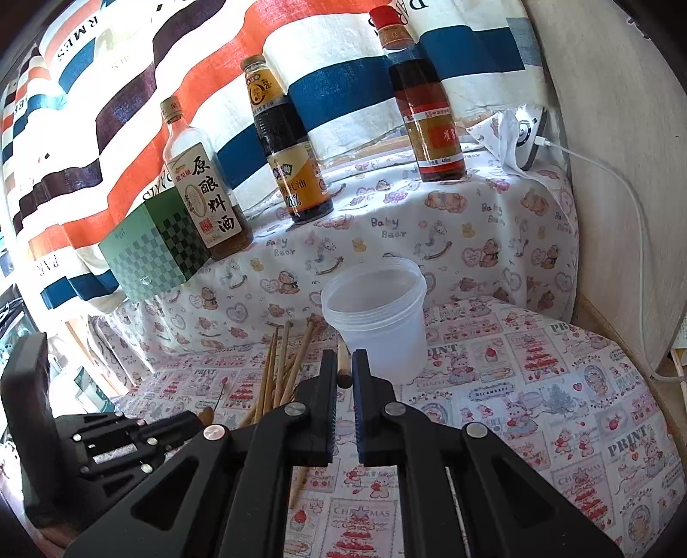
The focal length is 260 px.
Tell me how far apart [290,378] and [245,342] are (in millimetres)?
146

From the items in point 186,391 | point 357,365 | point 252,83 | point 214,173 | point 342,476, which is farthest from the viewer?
point 186,391

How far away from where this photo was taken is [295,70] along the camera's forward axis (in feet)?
0.715

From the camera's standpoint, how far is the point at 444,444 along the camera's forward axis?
0.064 meters

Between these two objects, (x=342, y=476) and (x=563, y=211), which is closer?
(x=342, y=476)

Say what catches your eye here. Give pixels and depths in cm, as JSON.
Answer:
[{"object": "translucent plastic tub", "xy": [377, 319], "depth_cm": 20.4}]

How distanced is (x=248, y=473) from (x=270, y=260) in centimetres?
29.5

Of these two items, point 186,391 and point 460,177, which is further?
point 186,391

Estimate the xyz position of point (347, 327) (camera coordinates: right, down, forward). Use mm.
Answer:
(3, 31, 215)

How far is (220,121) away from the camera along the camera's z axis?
289 mm

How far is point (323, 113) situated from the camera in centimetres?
24.8

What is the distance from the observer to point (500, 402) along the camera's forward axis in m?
0.190

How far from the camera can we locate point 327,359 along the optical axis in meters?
0.113

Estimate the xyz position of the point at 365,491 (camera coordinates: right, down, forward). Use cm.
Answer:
(1.7, 16.2, 16.5)

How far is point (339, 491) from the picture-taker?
171 millimetres

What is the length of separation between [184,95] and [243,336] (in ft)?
1.291

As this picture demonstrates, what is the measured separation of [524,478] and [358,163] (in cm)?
41.4

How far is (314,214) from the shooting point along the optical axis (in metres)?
0.329
